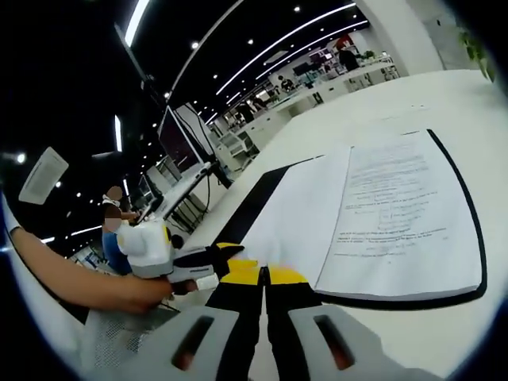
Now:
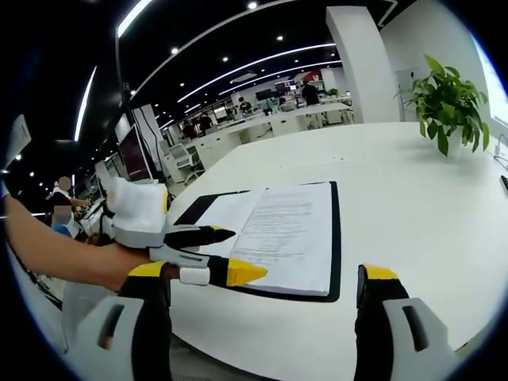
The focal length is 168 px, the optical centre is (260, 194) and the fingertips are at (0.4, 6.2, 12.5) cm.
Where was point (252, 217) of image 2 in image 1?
[348, 183]
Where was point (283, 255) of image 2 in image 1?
[420, 236]
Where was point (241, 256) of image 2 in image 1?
[355, 246]
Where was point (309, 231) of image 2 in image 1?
[438, 192]
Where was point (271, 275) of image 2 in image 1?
[412, 273]
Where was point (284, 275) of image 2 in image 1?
[431, 268]
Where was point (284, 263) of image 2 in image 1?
[425, 247]
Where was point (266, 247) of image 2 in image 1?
[388, 225]
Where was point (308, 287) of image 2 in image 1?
[462, 284]
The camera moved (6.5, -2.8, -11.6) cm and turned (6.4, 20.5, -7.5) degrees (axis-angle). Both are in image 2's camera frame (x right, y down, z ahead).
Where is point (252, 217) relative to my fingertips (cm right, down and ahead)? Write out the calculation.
In image 1: (348, 183)
Lens distortion: too large to triangulate
Depth by eye ≈ 38.3 cm
Right of the camera ≈ -1.9 cm
Down from the camera ≈ 5.1 cm
From the fingertips = (right, down, depth) - fingertips = (-1.9, 5.1, 38.3) - (0.4, 6.2, 12.5) = (-2.3, -1.1, 25.8) cm
Would the fingertips close on that exact spot? no
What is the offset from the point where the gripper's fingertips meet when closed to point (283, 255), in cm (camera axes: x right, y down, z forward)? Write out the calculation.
In image 1: (420, 236)
Lens distortion: too large to triangulate
Depth by eye ≈ 25.8 cm
Right of the camera ≈ 3.8 cm
Down from the camera ≈ 9.9 cm
From the fingertips = (right, down, depth) - fingertips = (3.8, 9.9, 25.8) - (0.4, 6.2, 12.5) = (3.4, 3.7, 13.3) cm
Would the fingertips close on that exact spot? no
